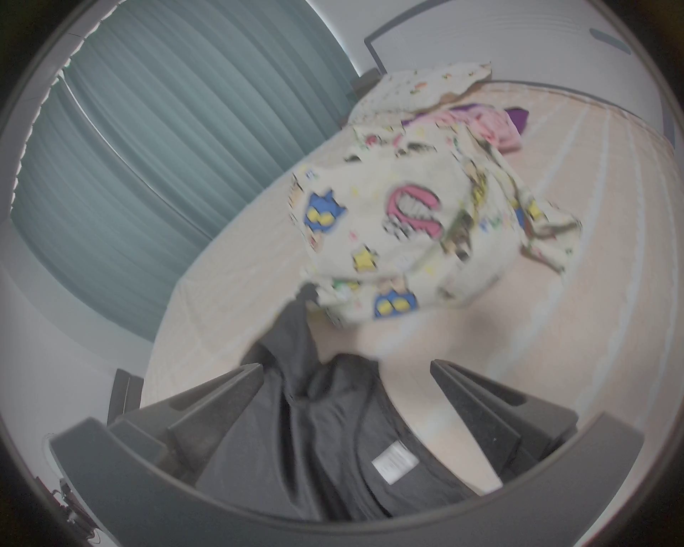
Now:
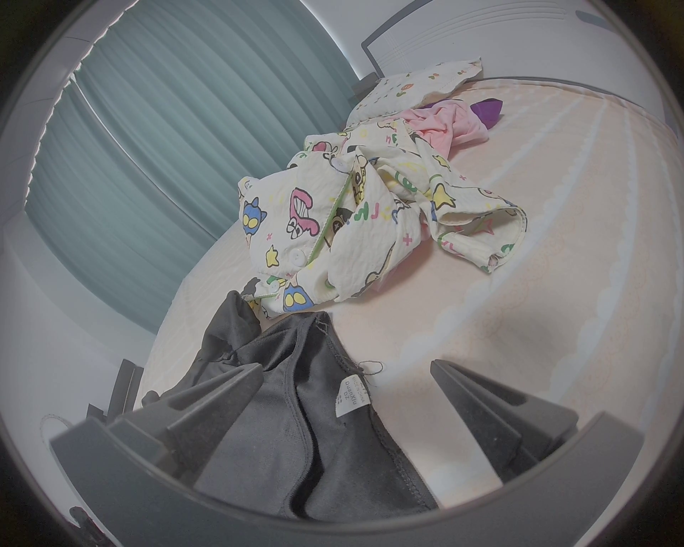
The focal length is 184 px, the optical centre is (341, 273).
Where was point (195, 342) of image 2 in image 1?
[217, 353]
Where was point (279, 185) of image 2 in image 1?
[363, 177]
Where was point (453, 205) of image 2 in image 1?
[546, 217]
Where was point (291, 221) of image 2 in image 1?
[391, 220]
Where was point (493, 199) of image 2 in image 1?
[564, 213]
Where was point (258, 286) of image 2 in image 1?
[321, 292]
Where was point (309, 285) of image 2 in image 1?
[427, 290]
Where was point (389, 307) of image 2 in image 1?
[490, 307]
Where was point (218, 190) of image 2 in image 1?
[212, 188]
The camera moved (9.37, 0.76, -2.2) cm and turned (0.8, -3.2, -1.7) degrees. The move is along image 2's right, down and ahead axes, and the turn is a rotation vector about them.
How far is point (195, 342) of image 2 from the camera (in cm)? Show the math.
In image 1: (217, 353)
Lens distortion: too large to triangulate
Estimated depth ≈ 31.7 cm
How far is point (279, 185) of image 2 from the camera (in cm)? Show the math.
In image 1: (363, 177)
Lens distortion: too large to triangulate
Estimated depth ≈ 16.9 cm
